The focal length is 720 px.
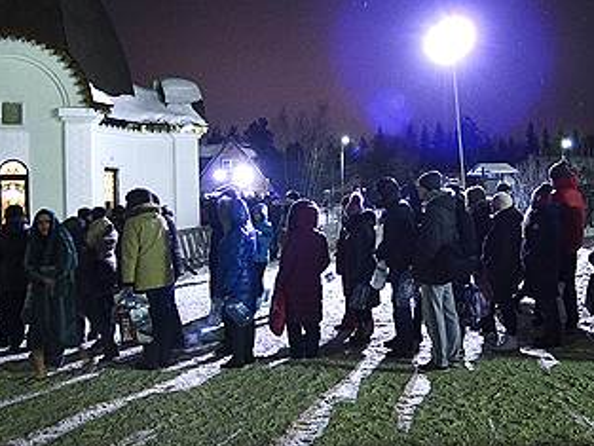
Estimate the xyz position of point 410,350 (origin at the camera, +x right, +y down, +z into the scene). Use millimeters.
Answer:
(1458, 1609, 9298)

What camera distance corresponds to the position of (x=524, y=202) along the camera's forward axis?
130 feet

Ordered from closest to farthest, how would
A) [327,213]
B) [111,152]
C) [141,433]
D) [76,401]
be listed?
[141,433], [76,401], [111,152], [327,213]

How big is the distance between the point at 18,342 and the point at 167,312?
94.5 inches

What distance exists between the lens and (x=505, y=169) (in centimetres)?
5482

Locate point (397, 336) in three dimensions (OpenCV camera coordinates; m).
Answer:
(1.29, 1.44, 9.30)

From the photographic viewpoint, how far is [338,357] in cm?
926

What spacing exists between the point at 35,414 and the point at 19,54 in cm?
1507

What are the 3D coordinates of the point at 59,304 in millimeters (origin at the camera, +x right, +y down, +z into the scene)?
(-2836, 964, 8805)

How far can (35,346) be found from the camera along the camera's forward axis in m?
8.64

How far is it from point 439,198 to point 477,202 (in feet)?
7.68

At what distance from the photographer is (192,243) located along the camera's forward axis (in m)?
20.8

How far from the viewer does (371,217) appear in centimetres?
973

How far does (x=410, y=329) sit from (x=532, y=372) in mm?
1744

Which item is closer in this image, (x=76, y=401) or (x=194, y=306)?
(x=76, y=401)

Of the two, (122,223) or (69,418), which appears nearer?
(69,418)

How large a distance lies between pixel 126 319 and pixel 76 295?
1.41m

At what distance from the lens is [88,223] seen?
1030 cm

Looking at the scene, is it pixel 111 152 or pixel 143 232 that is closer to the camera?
pixel 143 232

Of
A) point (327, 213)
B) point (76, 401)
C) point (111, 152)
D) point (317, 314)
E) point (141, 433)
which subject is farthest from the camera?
point (327, 213)

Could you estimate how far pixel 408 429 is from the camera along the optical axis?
6.11 metres

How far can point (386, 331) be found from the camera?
11.3 metres

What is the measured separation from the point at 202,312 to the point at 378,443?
755 centimetres
